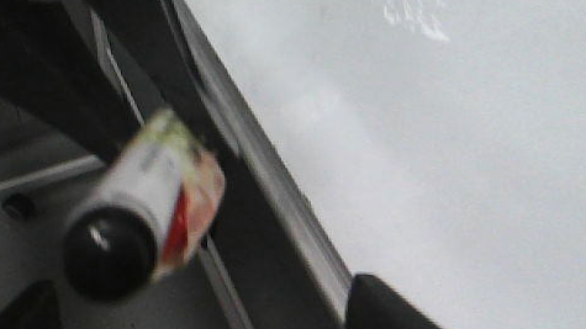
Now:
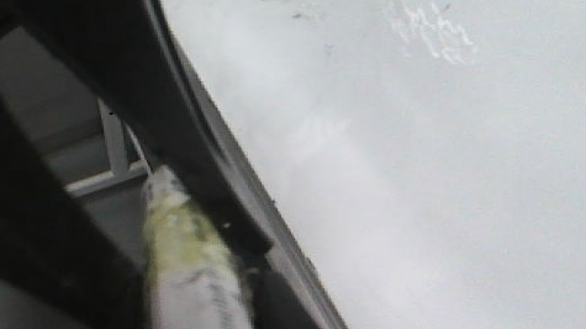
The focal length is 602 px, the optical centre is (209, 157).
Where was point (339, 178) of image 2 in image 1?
[331, 121]
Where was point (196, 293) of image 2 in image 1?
moved
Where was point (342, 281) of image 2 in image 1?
[332, 210]
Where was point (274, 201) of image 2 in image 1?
[275, 147]
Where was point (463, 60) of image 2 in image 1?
[439, 14]
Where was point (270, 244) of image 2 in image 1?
moved
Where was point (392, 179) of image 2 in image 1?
[377, 119]
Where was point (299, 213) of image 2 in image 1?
[295, 154]
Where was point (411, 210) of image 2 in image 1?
[393, 145]
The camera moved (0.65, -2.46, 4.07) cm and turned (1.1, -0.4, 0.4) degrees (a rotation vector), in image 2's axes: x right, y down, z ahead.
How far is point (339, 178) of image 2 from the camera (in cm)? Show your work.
In image 1: (331, 121)
Lens distortion: small
Corrected for the turn = (331, 121) rotated by (-1.1, 0.4, -0.4) degrees = (335, 132)
Shift in y = 132 − 178 = -46 px
Pixels from centre = 132 − 157 = -25 px
Depth = (focal length × move down − pixels from centre × move ahead) / shift = (602 × (-2.46) − (-25) × 4.07) / (-46) = (-1480.92 − (-101.75)) / (-46) = -1379.17 / (-46) = 30.0 cm
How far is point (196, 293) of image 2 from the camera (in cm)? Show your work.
In image 1: it moved, so can't triangulate
Estimated depth ≈ 8.8 cm
